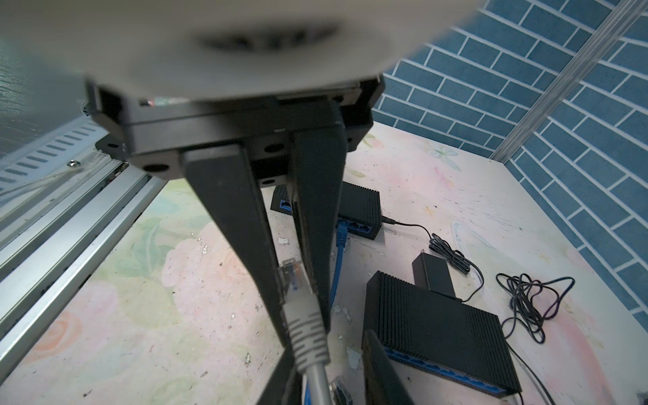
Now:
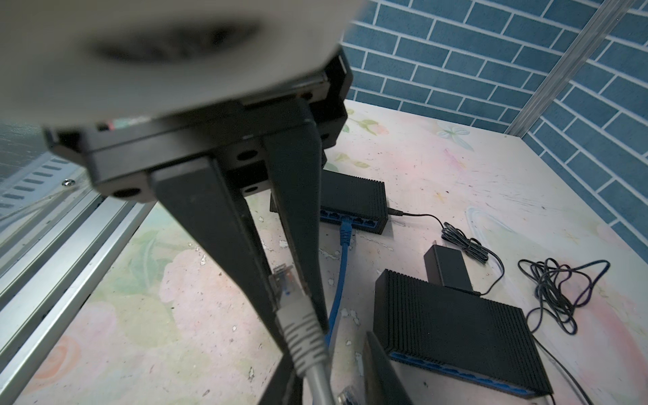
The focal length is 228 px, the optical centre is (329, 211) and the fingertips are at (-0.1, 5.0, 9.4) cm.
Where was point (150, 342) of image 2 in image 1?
[150, 323]
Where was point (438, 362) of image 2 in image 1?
[422, 358]
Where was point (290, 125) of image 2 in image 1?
[321, 124]
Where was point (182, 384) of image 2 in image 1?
[181, 365]
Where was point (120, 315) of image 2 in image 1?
[121, 295]
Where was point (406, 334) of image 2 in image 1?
[394, 331]
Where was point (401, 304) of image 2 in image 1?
[391, 304]
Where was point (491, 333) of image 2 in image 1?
[470, 336]
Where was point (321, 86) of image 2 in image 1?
[352, 91]
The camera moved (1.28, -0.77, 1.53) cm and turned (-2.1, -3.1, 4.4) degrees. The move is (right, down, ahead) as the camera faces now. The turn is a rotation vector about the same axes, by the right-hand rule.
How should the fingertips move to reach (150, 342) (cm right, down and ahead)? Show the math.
Match in image 1: (150, 323)
Lens distortion: small
Without the rotation = (150, 323) rotated by (2.1, 3.1, -4.4) degrees = (180, 321)
Parallax in x = 180 - 150 = 30 px
Pixels from centre = 180 - 329 = -149 px
Depth = (focal length * move right - pixels from centre * move ahead) / parallax = (228 * 1.28 - (-149) * 1.53) / 30 = (291.84 - (-227.97)) / 30 = 519.81 / 30 = 17.3 cm
Right of the camera: about -13.7 cm
Down from the camera: about 9.3 cm
Offset = (right, down, depth) - fingertips = (-13.7, 9.3, 17.3) - (-0.1, 5.0, 9.4) = (-13.6, 4.3, 7.9) cm
Between the fingers? no
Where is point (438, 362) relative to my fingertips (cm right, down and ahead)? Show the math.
Match in image 1: (422, 358)
Lens distortion: small
Without the rotation = (422, 358) rotated by (2.1, 3.1, -4.4) degrees = (445, 342)
Parallax in y = 342 - 362 = -20 px
Pixels from centre = 342 - 211 = 131 px
Depth = (focal length * move down - pixels from centre * move ahead) / parallax = (228 * (-0.77) - 131 * 1.53) / (-20) = (-175.56 - 200.43) / (-20) = -375.99 / (-20) = 18.8 cm
Right of the camera: about 9.0 cm
Down from the camera: about 11.6 cm
Offset = (right, down, depth) - fingertips = (9.0, 11.6, 18.8) - (-0.1, 5.0, 9.4) = (9.1, 6.6, 9.4) cm
Between the fingers? no
